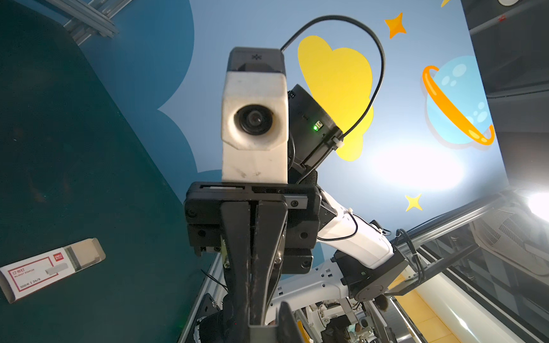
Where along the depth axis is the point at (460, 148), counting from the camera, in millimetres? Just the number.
665
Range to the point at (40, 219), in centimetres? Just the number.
27.9
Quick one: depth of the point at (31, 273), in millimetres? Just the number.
234
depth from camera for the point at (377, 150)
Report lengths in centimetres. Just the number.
66.0
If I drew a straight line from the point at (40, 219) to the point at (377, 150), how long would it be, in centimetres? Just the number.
75.0
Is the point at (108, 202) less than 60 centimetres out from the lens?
Yes.
